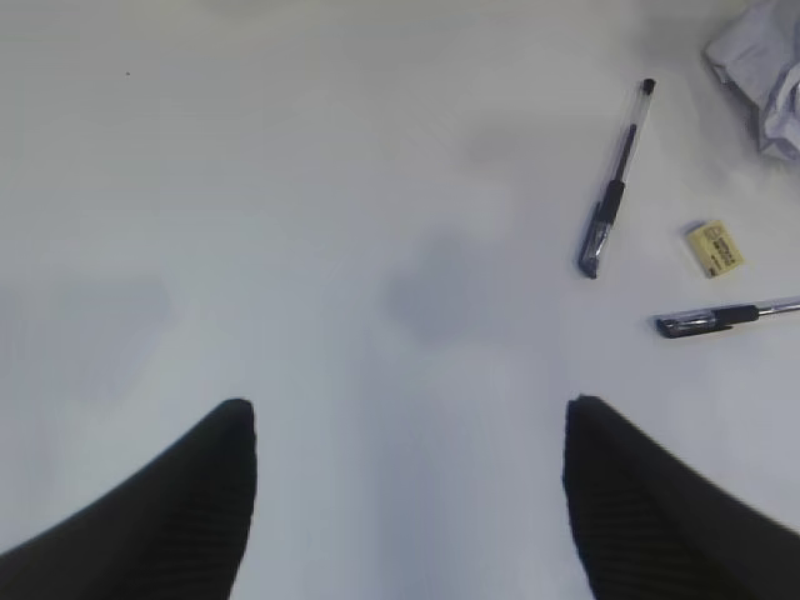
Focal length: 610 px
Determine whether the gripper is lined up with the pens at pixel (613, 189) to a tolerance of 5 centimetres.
Nope
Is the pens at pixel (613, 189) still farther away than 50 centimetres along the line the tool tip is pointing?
Nope
